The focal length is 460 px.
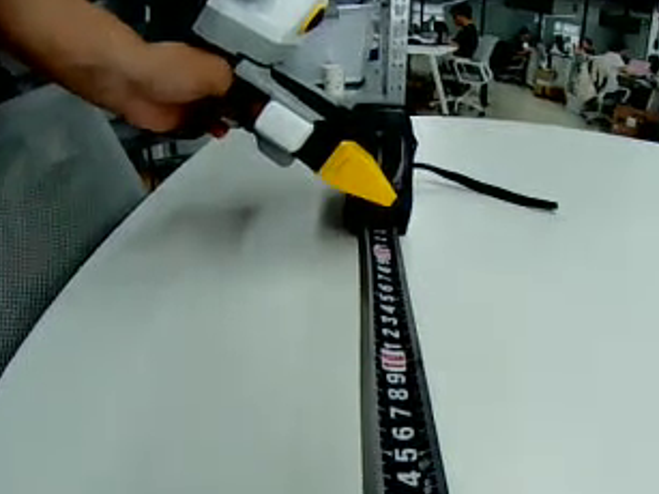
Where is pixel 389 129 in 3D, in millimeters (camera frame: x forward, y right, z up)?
(292, 36, 78)

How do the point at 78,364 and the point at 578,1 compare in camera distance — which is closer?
the point at 78,364

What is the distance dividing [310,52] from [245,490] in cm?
129.9

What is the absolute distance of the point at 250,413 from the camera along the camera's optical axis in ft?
0.583

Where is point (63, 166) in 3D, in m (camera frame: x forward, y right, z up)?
(0.358, -0.242, 0.085)

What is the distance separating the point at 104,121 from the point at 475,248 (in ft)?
1.271

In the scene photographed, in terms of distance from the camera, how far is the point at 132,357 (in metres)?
0.219

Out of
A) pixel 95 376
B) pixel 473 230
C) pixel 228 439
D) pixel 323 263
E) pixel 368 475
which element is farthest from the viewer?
pixel 473 230

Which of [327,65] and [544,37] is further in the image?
[544,37]

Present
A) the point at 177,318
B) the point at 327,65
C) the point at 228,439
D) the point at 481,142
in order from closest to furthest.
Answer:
the point at 228,439, the point at 177,318, the point at 481,142, the point at 327,65

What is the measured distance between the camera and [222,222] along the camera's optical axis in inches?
14.10

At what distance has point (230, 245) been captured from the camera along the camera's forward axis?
1.042ft

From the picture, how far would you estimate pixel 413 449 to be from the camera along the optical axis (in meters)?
0.141

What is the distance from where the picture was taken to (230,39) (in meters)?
0.268

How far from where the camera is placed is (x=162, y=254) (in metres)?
0.320

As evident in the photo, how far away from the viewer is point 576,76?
15.407 ft

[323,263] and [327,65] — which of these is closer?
[323,263]

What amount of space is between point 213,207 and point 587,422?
332mm

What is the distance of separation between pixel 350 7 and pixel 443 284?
3.921 ft

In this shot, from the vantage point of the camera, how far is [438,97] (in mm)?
4253

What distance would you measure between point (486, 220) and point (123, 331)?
261mm

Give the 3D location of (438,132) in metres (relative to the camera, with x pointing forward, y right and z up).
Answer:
(0.588, 0.138, 0.158)

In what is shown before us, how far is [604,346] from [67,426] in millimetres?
268
